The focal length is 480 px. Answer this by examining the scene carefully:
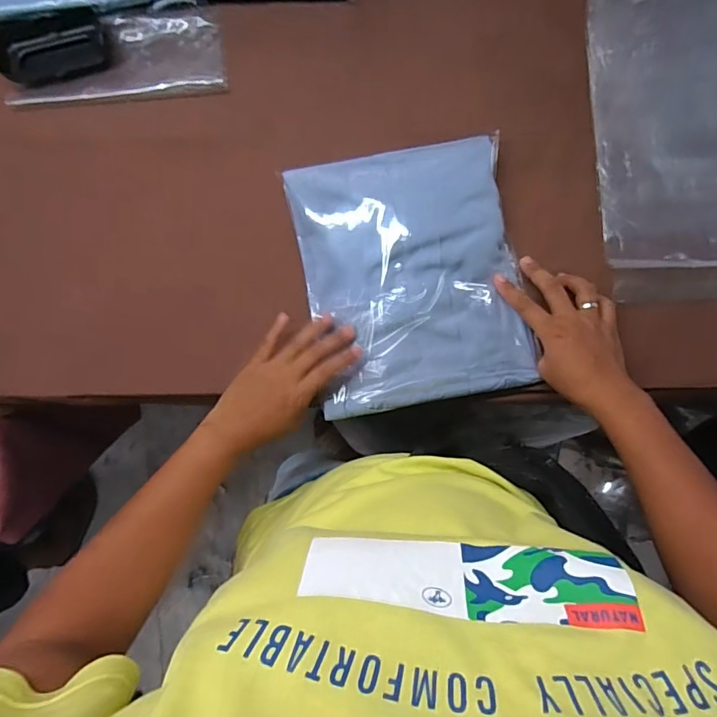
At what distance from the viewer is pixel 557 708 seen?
0.169 meters

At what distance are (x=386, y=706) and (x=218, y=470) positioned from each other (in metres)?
0.291

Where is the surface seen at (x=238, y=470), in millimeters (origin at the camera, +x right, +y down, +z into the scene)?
(-341, 321, 1365)

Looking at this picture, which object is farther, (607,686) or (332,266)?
(332,266)

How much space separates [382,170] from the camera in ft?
1.568

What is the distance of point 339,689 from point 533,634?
0.085 metres

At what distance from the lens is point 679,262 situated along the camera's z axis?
0.486 meters

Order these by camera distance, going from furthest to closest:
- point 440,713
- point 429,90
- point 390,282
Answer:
point 429,90, point 390,282, point 440,713

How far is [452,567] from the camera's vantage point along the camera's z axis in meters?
0.226

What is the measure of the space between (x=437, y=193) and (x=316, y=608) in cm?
39.4

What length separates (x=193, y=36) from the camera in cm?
54.5

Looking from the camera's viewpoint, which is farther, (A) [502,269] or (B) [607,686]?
(A) [502,269]

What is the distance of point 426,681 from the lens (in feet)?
0.587

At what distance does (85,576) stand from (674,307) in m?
0.576

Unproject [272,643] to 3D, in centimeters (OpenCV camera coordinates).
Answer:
(-3.3, 11.0, 18.2)

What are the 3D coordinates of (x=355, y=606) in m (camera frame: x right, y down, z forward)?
(-0.001, 0.105, 0.199)

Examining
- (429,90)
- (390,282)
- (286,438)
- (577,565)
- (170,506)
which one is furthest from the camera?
(286,438)

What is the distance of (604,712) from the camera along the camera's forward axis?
172 millimetres

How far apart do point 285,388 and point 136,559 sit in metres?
0.182

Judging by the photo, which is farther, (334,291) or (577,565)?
(334,291)

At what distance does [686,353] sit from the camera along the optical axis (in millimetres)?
474

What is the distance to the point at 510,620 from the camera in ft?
0.677

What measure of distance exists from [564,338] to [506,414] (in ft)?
0.764
